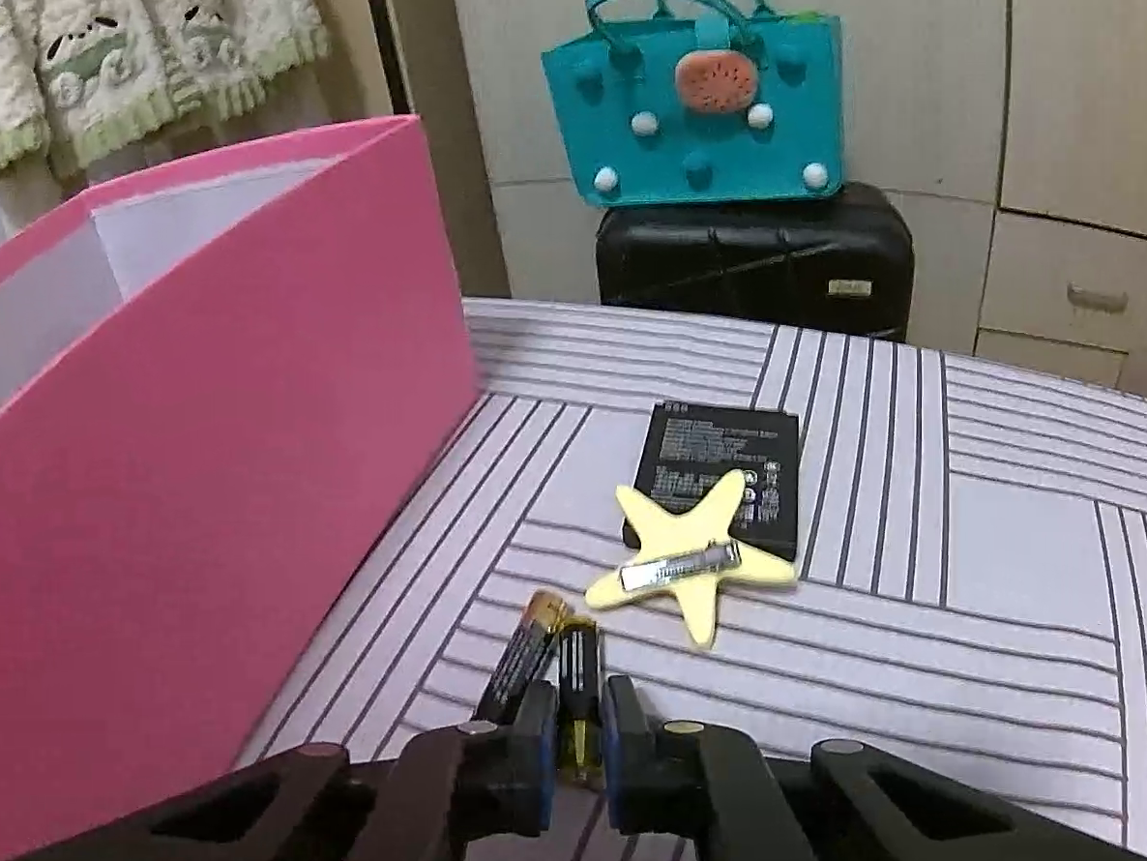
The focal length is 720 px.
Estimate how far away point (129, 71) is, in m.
0.658
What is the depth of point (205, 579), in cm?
15.5
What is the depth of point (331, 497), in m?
0.198
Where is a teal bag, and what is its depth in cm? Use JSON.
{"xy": [723, 104], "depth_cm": 62.4}
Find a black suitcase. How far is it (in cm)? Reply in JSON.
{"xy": [815, 261], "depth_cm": 69.6}
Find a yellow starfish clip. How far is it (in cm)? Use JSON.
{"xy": [686, 553], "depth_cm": 18.6}
